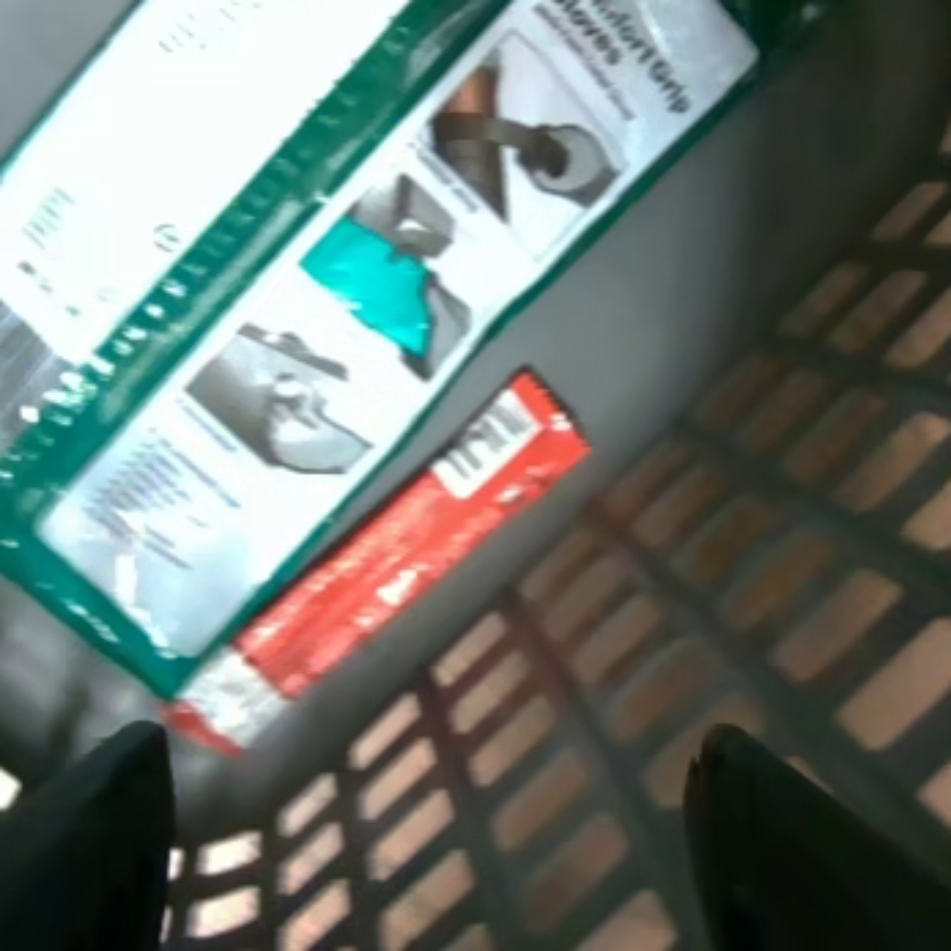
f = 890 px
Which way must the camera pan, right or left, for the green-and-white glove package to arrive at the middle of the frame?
left
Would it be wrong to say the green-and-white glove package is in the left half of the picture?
no
